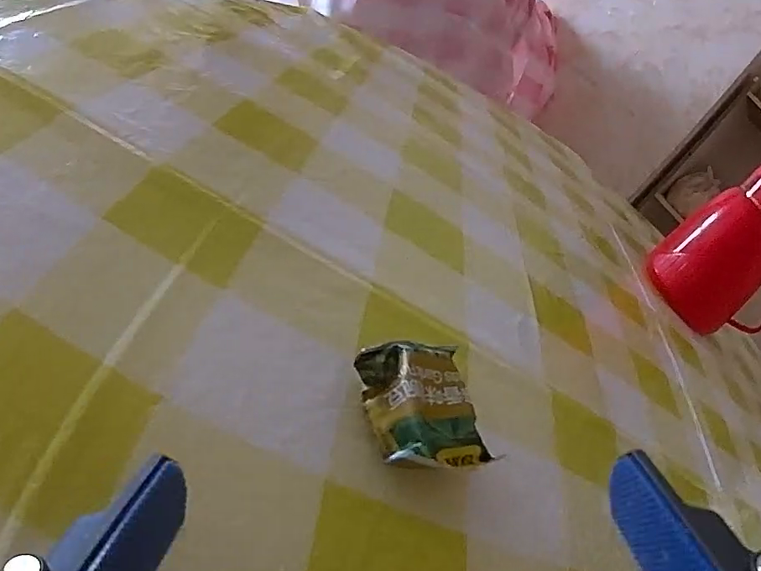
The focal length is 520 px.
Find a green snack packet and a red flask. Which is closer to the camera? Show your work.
Green snack packet: at (417, 404), depth ~ 17.7 cm
Red flask: at (725, 248), depth ~ 53.4 cm
Comparison: 17.7 < 53.4
Answer: green snack packet
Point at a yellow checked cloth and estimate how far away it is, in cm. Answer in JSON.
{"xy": [54, 237], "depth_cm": 15.2}
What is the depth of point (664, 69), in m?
1.021
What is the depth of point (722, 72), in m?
0.930
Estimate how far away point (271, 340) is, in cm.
18.5
